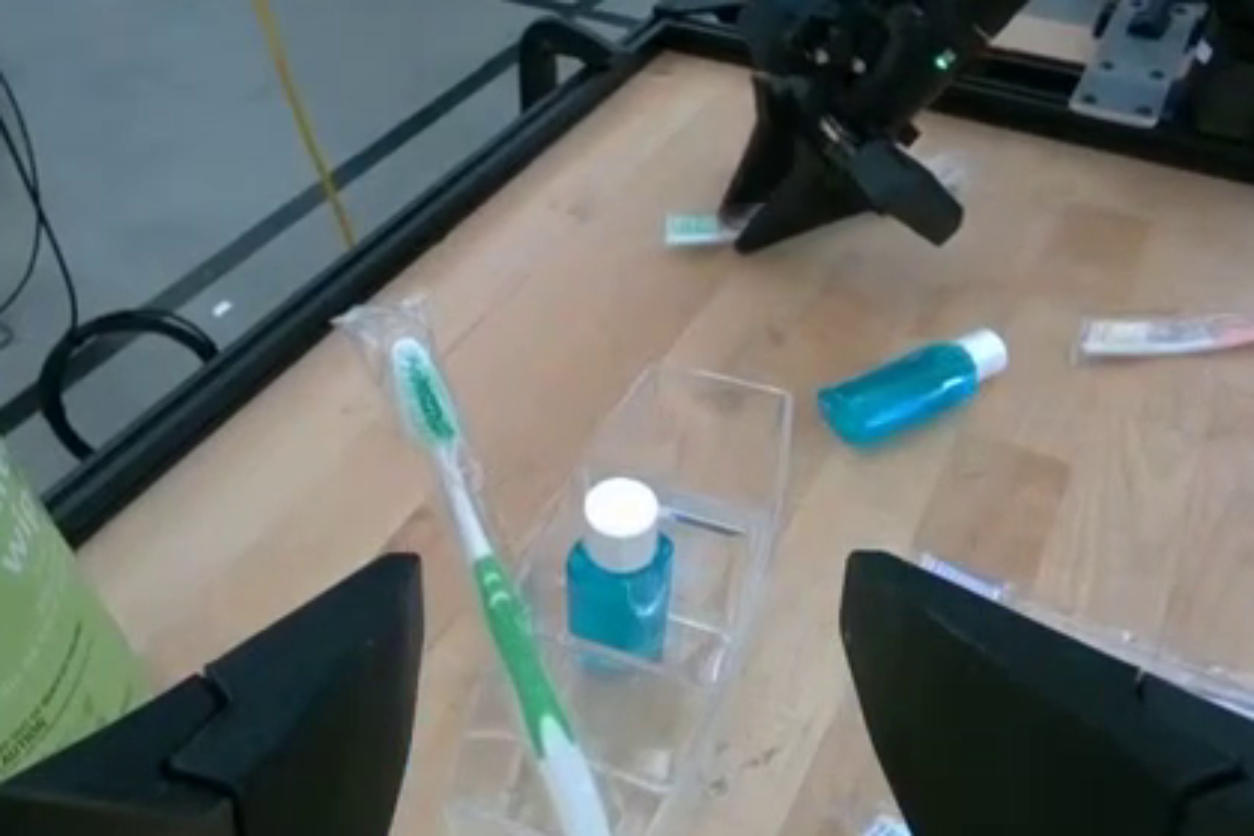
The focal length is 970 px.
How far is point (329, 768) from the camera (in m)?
0.07
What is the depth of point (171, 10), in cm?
294.6
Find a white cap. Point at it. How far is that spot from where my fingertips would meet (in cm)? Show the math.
Where the fingertips would meet: pixel (629, 585), depth: about 11.0 cm
White cap: pixel (622, 500), depth: about 31.3 cm
Ahead = object depth - fingertip depth = 31.3 - 11.0 = 20.3 cm
Right of the fingertips: about 1.7 cm
Down from the fingertips: about 0.8 cm
Straight-line distance = sqrt(ahead^2 + right^2 + down^2) = sqrt(20.3^2 + 1.7^2 + 0.8^2) = 20.4 cm
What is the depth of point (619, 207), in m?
0.57
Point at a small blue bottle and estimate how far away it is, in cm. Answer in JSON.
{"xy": [912, 389], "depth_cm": 43.0}
